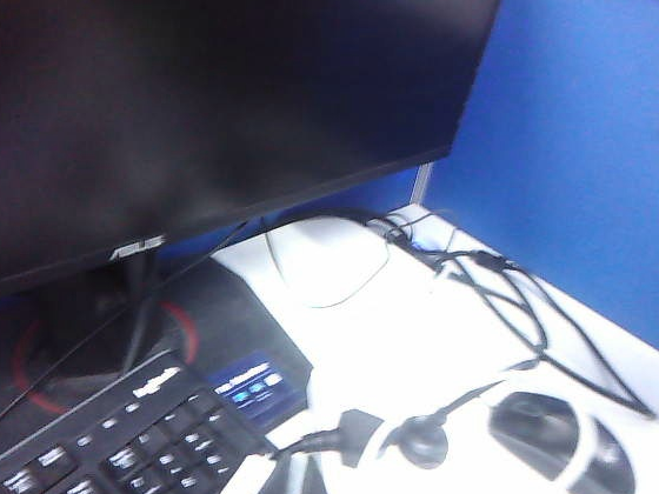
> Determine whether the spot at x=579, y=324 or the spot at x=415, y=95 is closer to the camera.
spot at x=415, y=95
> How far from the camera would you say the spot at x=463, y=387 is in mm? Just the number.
450
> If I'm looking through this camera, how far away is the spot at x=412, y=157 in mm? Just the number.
466
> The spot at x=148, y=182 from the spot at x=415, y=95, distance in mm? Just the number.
222
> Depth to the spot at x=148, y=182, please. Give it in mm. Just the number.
296
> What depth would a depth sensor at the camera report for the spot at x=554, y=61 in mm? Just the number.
612
